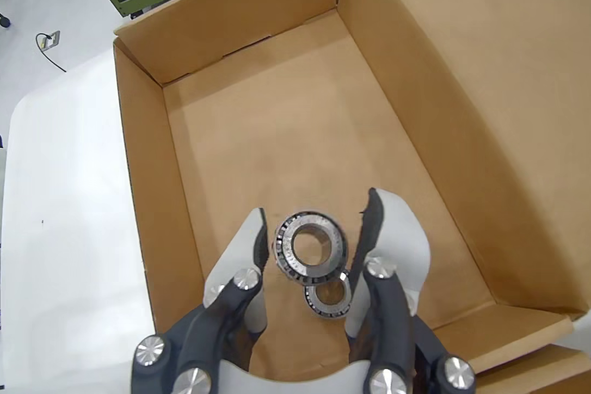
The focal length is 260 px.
Where along the depth axis is the brown cardboard box at pixel column 476, row 78, counting from the camera? Use mm.
around 140 millimeters
If I'm looking through this camera, how far away is the steel roller bearing at pixel column 314, row 223? Use mm.
around 121 millimeters
How wide is the steel roller bearing at pixel column 314, row 223, for grasping purposes? Use mm.
around 34 millimeters
